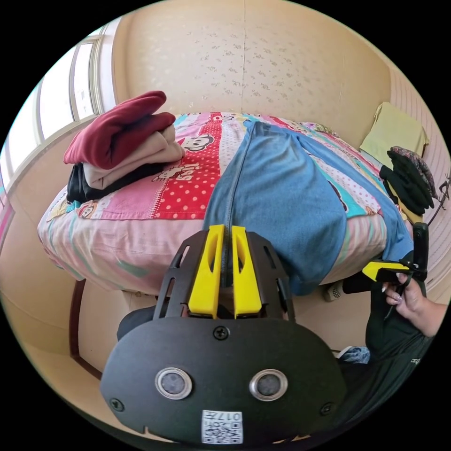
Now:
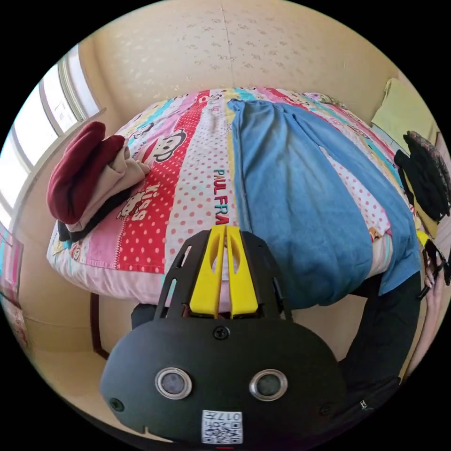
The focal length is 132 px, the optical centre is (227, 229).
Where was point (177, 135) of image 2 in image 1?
[204, 137]
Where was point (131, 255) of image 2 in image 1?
[177, 205]
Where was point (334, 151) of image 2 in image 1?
[330, 162]
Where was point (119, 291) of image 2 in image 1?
[146, 249]
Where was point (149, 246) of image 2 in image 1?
[202, 196]
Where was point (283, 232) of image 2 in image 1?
[312, 197]
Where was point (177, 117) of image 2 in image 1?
[198, 127]
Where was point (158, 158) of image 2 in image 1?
[190, 149]
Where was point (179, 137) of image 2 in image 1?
[206, 139]
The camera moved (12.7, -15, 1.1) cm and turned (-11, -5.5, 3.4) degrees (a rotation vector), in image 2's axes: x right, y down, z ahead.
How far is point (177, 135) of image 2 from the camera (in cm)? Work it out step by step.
Match in image 1: (204, 137)
Lens distortion: too large to triangulate
Estimated depth ≈ 48.6 cm
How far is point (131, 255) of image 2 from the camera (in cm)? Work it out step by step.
Match in image 1: (177, 205)
Lens distortion: too large to triangulate
Estimated depth ≈ 24.0 cm
